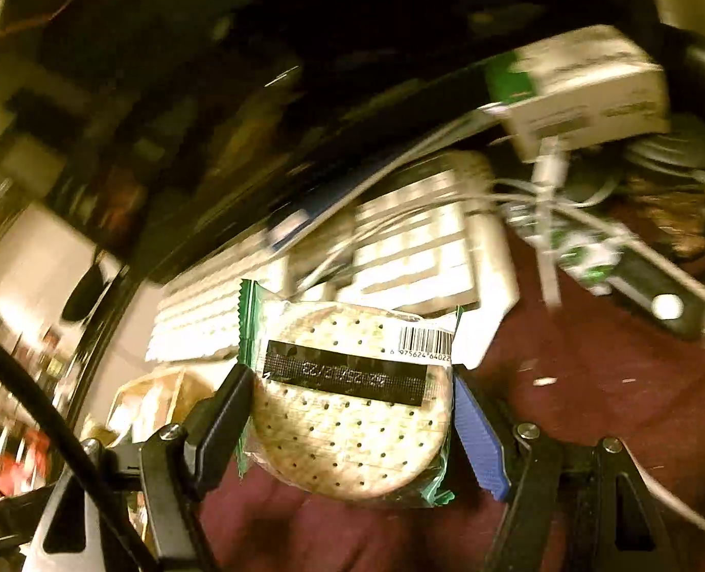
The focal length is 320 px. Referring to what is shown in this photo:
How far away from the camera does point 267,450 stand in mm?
98

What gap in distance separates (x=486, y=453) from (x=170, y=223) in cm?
39.0

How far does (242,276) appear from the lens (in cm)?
30.0

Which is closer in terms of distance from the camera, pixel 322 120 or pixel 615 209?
pixel 615 209

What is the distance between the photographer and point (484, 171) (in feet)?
0.661

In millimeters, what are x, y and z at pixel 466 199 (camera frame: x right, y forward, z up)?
(72, 186, 55)

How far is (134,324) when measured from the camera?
93.0 centimetres

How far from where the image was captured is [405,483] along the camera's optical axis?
0.295 feet

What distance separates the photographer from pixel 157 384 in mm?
287

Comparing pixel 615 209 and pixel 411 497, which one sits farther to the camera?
pixel 615 209

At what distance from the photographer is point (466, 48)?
0.545 ft

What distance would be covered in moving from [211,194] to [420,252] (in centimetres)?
23.4

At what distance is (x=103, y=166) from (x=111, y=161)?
1.8 centimetres

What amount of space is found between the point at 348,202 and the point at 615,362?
218mm

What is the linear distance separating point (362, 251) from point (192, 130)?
0.644 feet

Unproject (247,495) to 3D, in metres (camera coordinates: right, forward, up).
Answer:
(-0.073, 0.178, -0.147)

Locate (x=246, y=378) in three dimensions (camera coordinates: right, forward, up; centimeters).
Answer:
(-3.6, 10.1, -3.2)

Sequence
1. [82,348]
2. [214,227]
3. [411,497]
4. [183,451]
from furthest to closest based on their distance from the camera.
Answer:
[82,348]
[214,227]
[411,497]
[183,451]

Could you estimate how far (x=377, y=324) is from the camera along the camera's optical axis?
0.364 ft

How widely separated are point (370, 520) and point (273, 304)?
0.118 metres

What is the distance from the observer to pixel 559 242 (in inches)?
5.89

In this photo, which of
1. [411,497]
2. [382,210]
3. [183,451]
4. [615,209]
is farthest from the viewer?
[382,210]

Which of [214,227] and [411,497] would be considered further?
[214,227]
